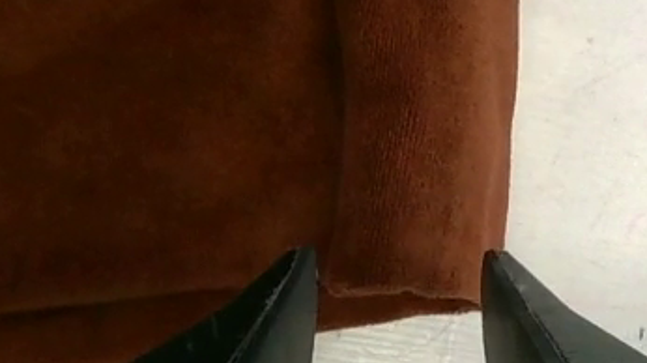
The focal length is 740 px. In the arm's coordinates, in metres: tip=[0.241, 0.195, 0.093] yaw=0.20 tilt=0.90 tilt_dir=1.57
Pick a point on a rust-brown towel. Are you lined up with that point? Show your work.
Rust-brown towel: at (96, 79)
Going straight down, the gripper lands at: (360, 250)
Error right in the image ≈ -0.067 m
Error up in the image ≈ 0.045 m
Image right, in the arm's axes = (cos(yaw), sin(yaw)) = (cos(0.20), sin(0.20)) = (0.980, 0.199)
Image up, in the arm's axes = (-sin(yaw), cos(yaw)) = (-0.199, 0.980)
Move = error right * image right + error up * image up = -0.067 * (0.980, 0.199) + 0.045 * (-0.199, 0.980) = (-0.075, 0.031) m
Target = tip + move = (0.241, 0.195) + (-0.075, 0.031) = (0.166, 0.226) m
Length of the move = sqrt((-0.075)^2 + 0.031^2) = 0.081 m
Lined up (within 0.02 m)? 0.081 >= 0.02, so no
